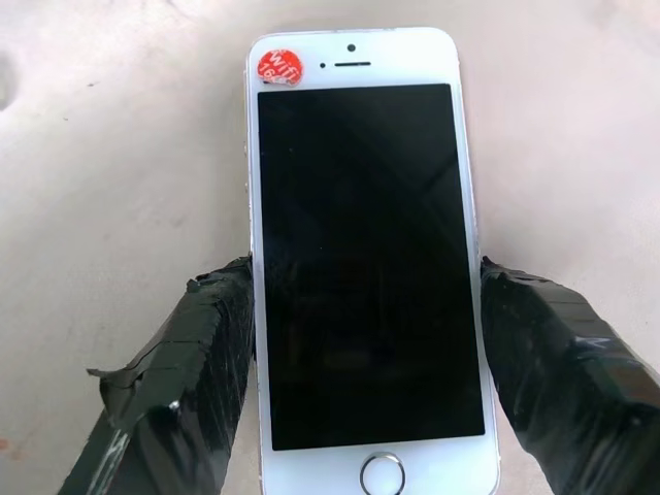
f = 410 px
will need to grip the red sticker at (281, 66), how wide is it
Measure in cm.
1.2 cm.

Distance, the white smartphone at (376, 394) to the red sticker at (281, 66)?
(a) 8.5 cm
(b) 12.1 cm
(a)

